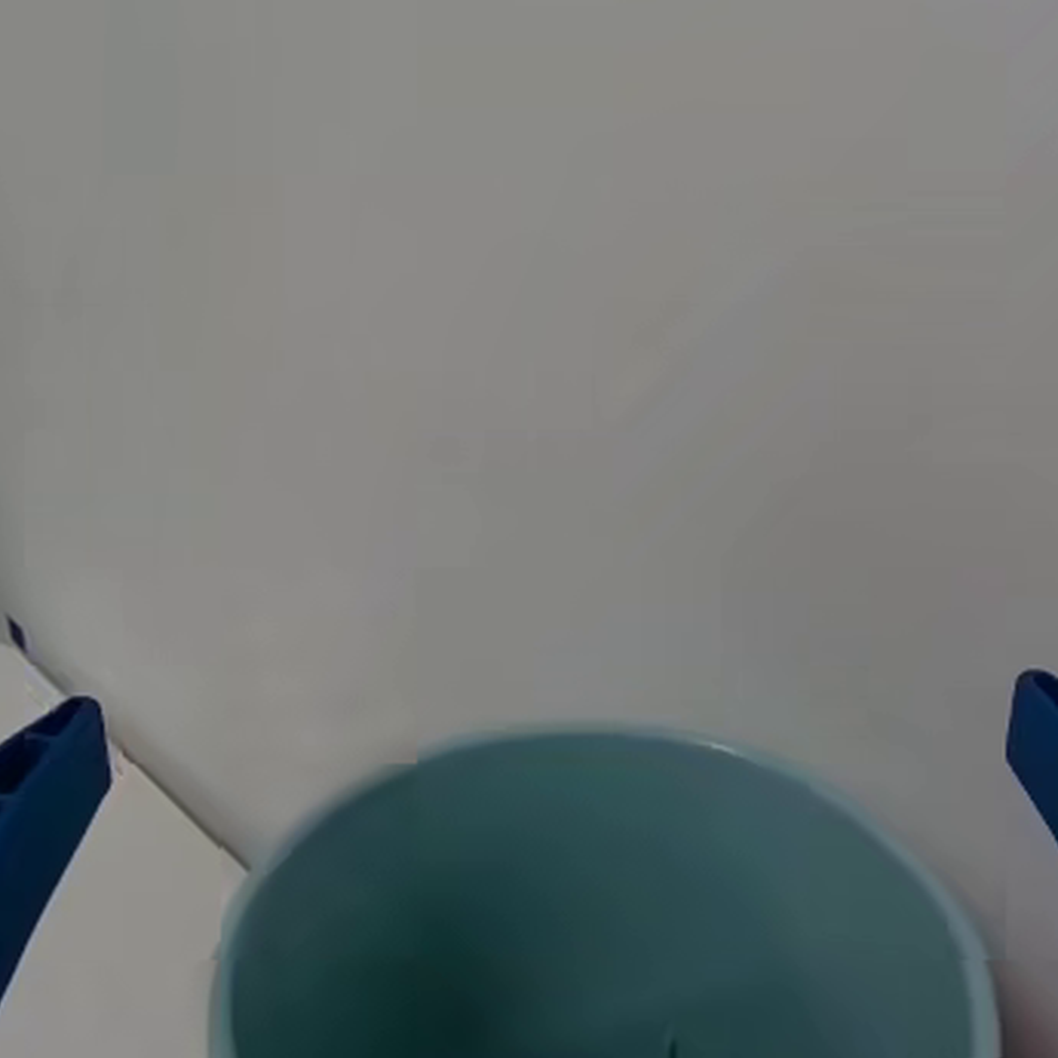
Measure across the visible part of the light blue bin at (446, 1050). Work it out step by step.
Real span ~ 15.7 cm
Edge pixels: (210, 1041), (998, 1041)
Apparent span = 998 - 210 = 788 px
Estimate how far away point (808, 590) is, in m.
0.32
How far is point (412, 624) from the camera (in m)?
0.45
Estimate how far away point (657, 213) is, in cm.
32.5
